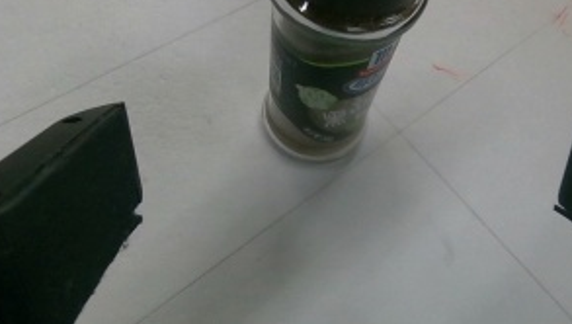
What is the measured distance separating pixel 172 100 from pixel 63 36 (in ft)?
0.189

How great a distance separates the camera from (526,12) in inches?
7.99

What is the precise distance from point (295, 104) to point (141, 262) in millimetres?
74

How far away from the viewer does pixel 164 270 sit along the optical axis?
14.6cm

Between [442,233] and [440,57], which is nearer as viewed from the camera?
[442,233]

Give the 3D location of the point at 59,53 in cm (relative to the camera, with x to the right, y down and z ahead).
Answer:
(-9.3, -4.5, 18.2)

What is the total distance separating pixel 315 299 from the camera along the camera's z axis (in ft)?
0.470

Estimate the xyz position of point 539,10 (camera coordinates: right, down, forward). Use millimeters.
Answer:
(130, -78, 204)

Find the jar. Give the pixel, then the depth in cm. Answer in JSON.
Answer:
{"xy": [340, 49], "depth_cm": 10.5}

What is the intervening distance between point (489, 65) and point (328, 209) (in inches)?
4.13

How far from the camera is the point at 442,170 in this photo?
0.538ft

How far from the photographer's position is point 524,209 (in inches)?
6.26

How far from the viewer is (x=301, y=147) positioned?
15.6 cm

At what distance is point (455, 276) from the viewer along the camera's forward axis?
14.8 cm

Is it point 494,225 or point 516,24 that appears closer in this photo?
point 494,225

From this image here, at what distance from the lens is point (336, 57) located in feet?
0.355

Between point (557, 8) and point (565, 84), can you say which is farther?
point (557, 8)

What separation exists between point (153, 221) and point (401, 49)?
12.8 cm
